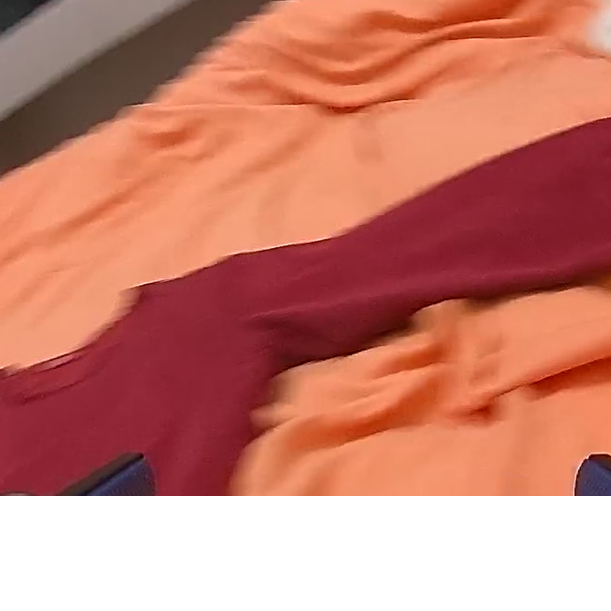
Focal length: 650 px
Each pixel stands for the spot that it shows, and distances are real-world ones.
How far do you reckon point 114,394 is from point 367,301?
20 centimeters
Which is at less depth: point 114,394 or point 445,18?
point 114,394
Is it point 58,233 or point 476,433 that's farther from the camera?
point 58,233
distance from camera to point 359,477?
24 centimeters
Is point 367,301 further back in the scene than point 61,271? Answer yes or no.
no
